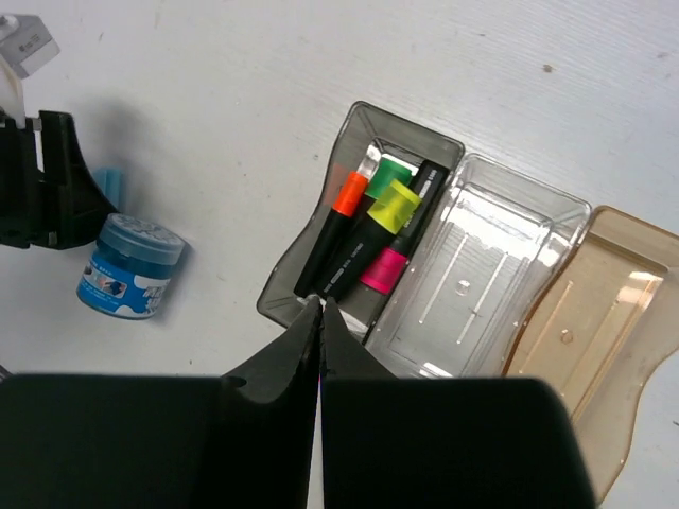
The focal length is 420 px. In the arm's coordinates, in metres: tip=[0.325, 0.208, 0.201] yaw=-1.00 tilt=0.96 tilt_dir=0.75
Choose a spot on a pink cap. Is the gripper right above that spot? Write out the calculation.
Pink cap: at (380, 276)
Going straight down, the gripper lands at: (388, 293)
Gap right in the picture ≈ -0.006 m
Gap up in the picture ≈ 0.012 m
Picture right, in the arm's axes = (cos(yaw), sin(yaw)) = (cos(-1.00), sin(-1.00)) = (0.540, -0.841)
Picture up, in the arm's axes = (-sin(yaw), cos(yaw)) = (0.841, 0.540)
Move = gap right * picture right + gap up * picture up = -0.006 * (0.540, -0.841) + 0.012 * (0.841, 0.540) = (0.007, 0.012) m
Target = tip + move = (0.325, 0.208) + (0.007, 0.012) = (0.332, 0.220) m
Distance to move = sqrt(0.007^2 + 0.012^2) = 0.014 m
Lined up (within 0.02 m)? 0.014 < 0.02, so yes
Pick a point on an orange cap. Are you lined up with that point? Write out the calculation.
Orange cap: at (354, 186)
Going straight down, the gripper lands at: (388, 293)
Gap right in the picture ≈ -0.024 m
Gap up in the picture ≈ 0.079 m
Picture right, in the arm's axes = (cos(yaw), sin(yaw)) = (cos(-1.00), sin(-1.00)) = (0.540, -0.841)
Picture up, in the arm's axes = (-sin(yaw), cos(yaw)) = (0.841, 0.540)
Move = gap right * picture right + gap up * picture up = -0.024 * (0.540, -0.841) + 0.079 * (0.841, 0.540) = (0.053, 0.063) m
Target = tip + move = (0.325, 0.208) + (0.053, 0.063) = (0.378, 0.271) m
Distance to move = sqrt(0.053^2 + 0.063^2) = 0.082 m
Lined up (within 0.02 m)? 0.082 >= 0.02, so no
